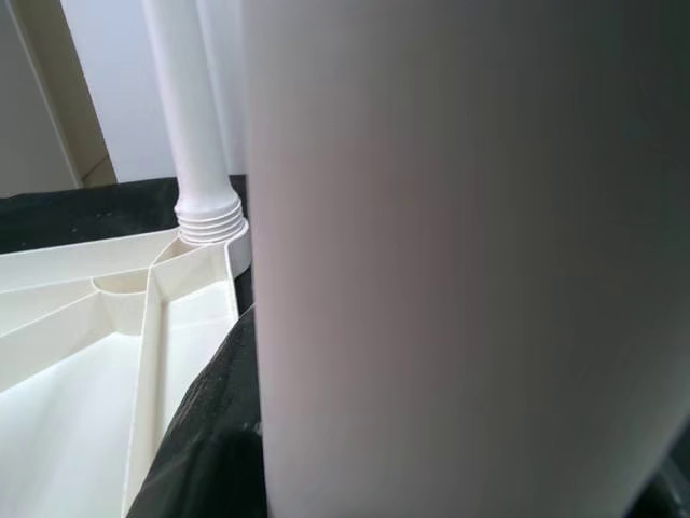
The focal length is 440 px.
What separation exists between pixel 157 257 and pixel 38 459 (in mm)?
152

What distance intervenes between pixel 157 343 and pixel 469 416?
269 mm

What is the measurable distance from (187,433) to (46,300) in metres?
0.30

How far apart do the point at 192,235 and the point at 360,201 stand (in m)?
0.32

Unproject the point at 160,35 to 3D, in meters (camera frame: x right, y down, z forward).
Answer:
(-0.133, -0.157, 0.310)

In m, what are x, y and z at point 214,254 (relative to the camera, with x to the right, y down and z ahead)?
(-0.105, 0.000, 0.349)

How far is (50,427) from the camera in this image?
239 mm

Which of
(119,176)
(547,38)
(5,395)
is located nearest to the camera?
(547,38)

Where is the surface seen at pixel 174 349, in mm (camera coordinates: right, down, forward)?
(-114, 63, 289)

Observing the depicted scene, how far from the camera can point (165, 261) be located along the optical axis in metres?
0.33

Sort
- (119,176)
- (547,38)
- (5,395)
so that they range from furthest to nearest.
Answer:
(119,176) > (5,395) > (547,38)

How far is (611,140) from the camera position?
0.05 meters

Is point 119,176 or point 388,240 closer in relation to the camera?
point 388,240

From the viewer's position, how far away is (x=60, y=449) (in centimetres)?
22.7

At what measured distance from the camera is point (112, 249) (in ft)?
1.11

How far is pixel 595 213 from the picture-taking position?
51 mm

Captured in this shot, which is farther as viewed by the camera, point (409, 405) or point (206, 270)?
point (206, 270)

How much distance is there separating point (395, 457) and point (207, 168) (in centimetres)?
32.3

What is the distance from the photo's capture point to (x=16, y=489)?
20.7 cm

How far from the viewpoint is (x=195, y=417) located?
0.210 ft

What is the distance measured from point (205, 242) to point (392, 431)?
1.025 feet

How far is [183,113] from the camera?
333mm
